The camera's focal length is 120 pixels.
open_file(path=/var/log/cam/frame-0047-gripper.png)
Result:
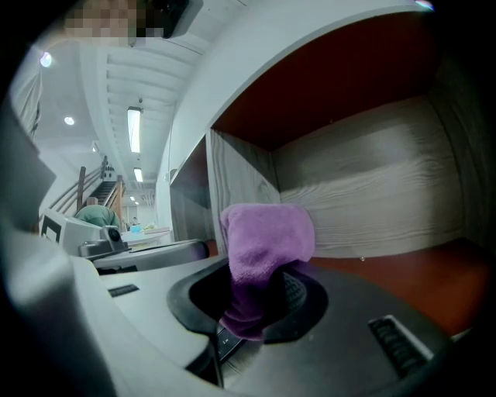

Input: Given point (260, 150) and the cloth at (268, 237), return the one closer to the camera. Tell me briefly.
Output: That would be the cloth at (268, 237).
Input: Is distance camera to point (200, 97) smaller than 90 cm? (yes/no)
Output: yes
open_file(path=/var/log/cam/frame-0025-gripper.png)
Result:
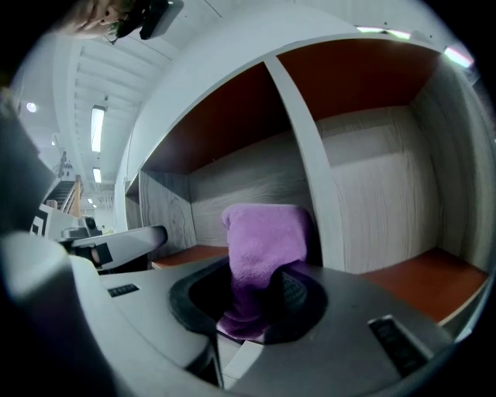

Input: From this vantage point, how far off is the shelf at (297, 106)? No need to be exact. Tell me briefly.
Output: Depth: 6 cm.
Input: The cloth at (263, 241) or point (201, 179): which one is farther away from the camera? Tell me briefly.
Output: Point (201, 179), by depth.
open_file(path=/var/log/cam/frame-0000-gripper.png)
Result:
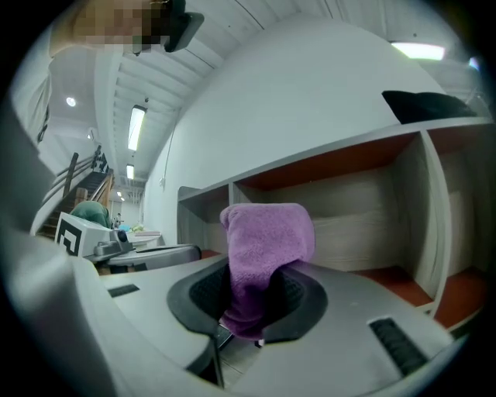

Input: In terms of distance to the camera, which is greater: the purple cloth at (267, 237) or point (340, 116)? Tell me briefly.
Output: That would be point (340, 116).
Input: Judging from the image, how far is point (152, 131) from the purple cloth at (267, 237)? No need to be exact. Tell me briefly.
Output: It comes to 299 cm.
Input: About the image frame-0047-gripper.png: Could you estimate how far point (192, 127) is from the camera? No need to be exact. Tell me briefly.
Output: Around 64 cm.
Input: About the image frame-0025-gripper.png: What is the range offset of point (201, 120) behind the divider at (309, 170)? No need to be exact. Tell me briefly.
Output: It's 7 cm deeper.
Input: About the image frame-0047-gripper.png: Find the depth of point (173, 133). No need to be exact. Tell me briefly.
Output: 116 cm.
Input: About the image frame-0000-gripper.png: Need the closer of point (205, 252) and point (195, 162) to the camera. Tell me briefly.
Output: Point (205, 252) is the nearer one.
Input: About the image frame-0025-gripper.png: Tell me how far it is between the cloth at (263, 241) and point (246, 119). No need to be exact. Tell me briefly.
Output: roughly 16 cm
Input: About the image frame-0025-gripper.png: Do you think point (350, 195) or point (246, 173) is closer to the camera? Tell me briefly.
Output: Point (350, 195) sits closer.
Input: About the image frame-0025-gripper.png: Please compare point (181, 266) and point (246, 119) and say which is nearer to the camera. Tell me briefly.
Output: Should be point (181, 266).
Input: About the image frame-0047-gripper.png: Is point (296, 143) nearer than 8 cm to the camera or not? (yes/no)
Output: no
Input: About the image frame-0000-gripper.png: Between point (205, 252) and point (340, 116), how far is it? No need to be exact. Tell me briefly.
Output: approx 62 cm
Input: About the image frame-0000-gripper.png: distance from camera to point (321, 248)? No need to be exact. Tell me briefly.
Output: Its depth is about 22 cm.
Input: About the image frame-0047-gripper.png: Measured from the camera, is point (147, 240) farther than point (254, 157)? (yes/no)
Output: yes
